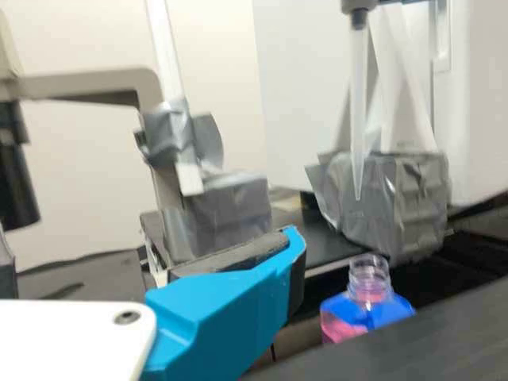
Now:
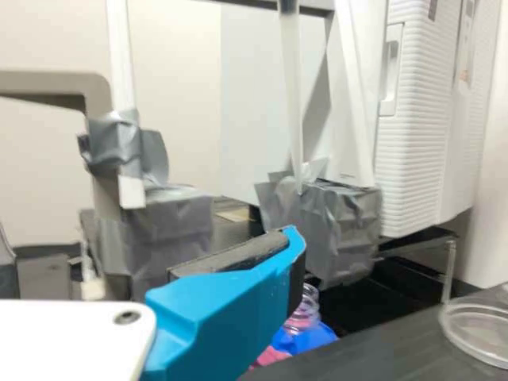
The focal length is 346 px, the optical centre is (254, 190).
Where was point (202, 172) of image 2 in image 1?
[248, 168]
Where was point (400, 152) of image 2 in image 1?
[461, 108]
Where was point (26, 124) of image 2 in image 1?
[83, 141]
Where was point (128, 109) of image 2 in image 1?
[178, 97]
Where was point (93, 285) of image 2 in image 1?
[163, 276]
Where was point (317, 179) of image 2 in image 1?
[372, 152]
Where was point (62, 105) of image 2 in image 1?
[117, 104]
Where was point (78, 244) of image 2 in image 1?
[143, 246]
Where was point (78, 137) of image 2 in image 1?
[135, 133]
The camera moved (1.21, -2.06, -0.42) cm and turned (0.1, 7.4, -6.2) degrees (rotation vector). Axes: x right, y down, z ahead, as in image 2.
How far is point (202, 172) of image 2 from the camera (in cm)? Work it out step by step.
In image 1: (248, 168)
Lens distortion: small
Corrected for the turn = (248, 168) rotated by (-0.1, -7.4, 6.2) degrees = (205, 165)
Disparity in y = 165 - 172 = -7 px, too small to triangulate
Estimated depth ~ 114.2 cm
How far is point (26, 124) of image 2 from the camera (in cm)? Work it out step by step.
In image 1: (83, 141)
Lens distortion: small
Corrected for the turn = (83, 141) rotated by (-0.1, -7.4, 6.2) degrees = (30, 116)
Disparity in y = 116 - 124 = -8 px, too small to triangulate
Estimated depth ~ 91.8 cm
